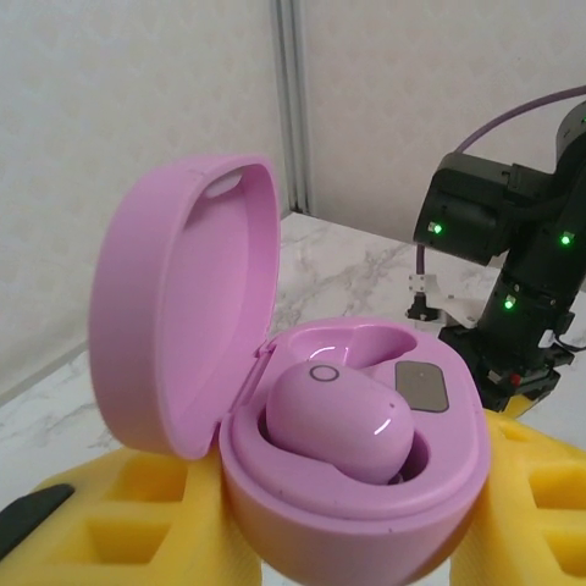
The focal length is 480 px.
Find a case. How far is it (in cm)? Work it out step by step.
Pixel: (354, 488)
Edges: (112, 219), (446, 557)
Size in pixels = √((446 − 112)² + (557 − 219)²) = 475 px
Actual size ≈ 5.7 cm
Depth = focal length × actual size / size in pixels = 480 × 5.7 / 475 = 5.8 cm
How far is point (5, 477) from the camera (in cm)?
43.9
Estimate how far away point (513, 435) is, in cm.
7.6
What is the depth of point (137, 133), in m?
0.59
